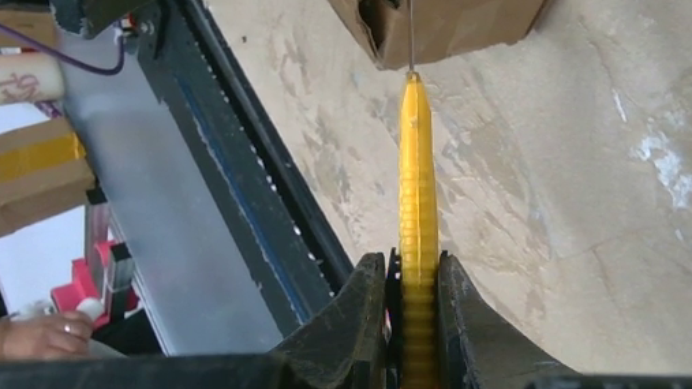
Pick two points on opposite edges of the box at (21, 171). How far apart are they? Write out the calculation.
Real span ~ 15.1 cm
Edge pixels: (10, 132), (36, 221)
Span in the image = sqrt((36 - 10)**2 + (221 - 132)**2) = 93 px
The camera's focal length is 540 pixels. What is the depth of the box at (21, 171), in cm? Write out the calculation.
Distance = focal length * real span / span in the image = 540 * 15.1 / 93 = 87.7 cm
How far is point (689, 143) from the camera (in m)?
0.190
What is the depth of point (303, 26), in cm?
34.9
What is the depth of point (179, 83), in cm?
51.3
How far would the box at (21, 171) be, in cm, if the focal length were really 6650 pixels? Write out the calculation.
Distance = focal length * real span / span in the image = 6650 * 15.1 / 93 = 1079.7 cm
